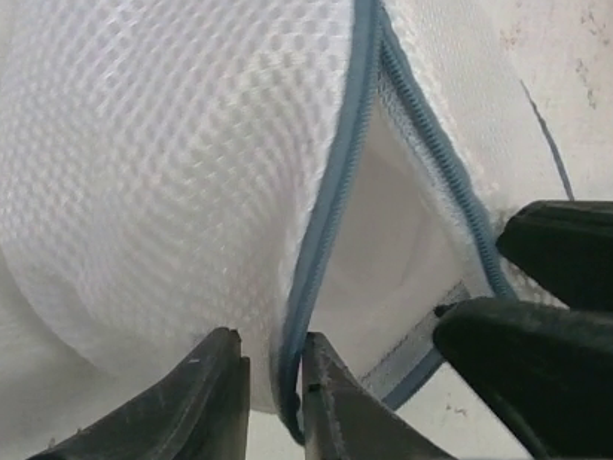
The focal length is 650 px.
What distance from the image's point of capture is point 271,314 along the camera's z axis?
13.4cm

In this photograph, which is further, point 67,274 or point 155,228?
point 67,274

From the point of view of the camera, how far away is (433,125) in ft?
0.432

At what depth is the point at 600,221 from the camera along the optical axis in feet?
0.428

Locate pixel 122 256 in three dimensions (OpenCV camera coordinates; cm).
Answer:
(-4.4, 0.6, 15.1)

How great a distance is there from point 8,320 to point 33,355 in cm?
1.3

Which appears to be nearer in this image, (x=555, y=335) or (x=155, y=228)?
(x=555, y=335)

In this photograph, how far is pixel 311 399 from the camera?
0.361 ft

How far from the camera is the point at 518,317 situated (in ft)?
0.346

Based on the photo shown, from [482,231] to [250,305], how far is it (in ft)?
0.173

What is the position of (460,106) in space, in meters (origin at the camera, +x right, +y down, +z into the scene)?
(0.033, -0.026, 0.141)

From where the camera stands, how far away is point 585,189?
36.2 cm

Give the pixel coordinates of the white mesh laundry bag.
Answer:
[156,143]

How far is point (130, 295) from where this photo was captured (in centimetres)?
15.4

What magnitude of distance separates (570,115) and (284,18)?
269mm

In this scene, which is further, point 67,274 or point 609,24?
point 609,24

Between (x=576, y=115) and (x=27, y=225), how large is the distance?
0.296 m

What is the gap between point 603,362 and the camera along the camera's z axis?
0.096 m
